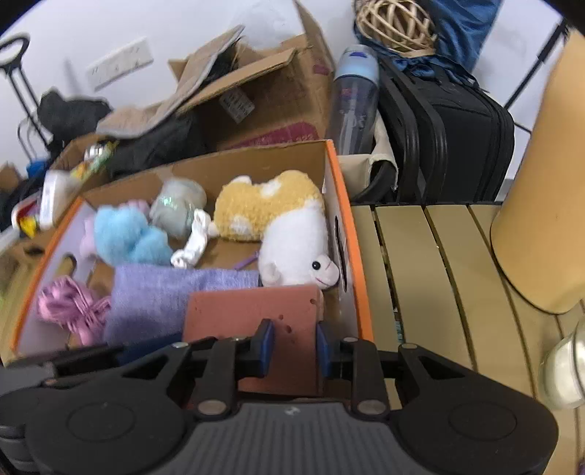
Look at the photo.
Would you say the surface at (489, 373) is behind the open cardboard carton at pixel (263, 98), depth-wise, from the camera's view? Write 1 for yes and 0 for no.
0
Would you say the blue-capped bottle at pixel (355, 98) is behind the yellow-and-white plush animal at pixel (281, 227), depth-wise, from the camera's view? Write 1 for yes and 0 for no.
1
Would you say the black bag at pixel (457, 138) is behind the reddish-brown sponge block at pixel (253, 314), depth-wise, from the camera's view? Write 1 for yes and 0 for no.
1
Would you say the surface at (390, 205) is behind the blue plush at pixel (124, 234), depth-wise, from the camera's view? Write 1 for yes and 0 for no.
1
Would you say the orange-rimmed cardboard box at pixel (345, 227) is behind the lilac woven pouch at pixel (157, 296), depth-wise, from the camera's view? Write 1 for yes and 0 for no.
0
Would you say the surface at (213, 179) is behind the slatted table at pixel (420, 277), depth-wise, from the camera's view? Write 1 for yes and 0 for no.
1
